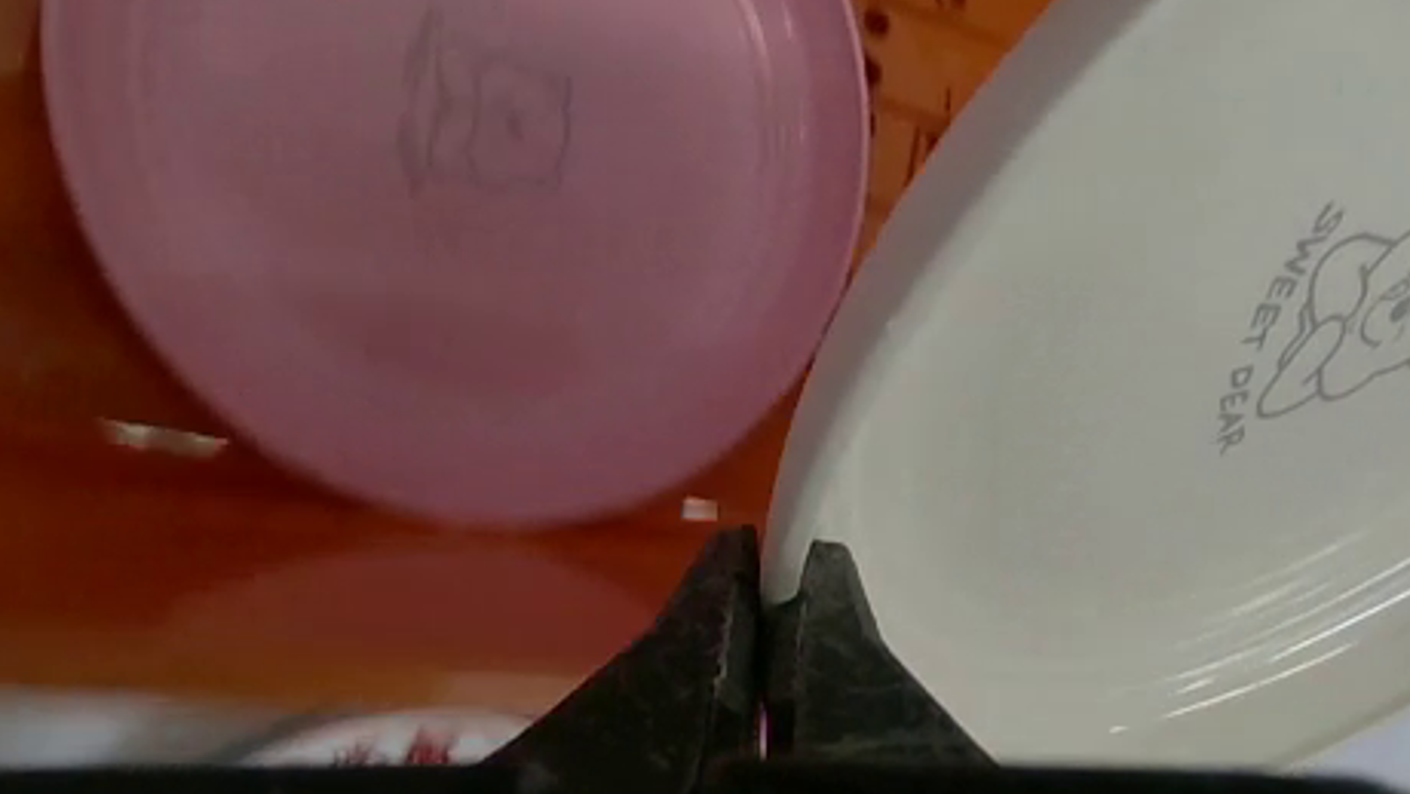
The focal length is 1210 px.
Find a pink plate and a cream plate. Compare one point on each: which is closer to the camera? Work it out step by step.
Pink plate: at (455, 44), depth: about 28.7 cm
Cream plate: at (1365, 274), depth: about 16.2 cm
Compare the depths: 16.2 < 28.7
Answer: cream plate
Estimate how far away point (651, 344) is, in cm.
32.2
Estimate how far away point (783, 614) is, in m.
0.117
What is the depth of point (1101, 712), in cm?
20.3
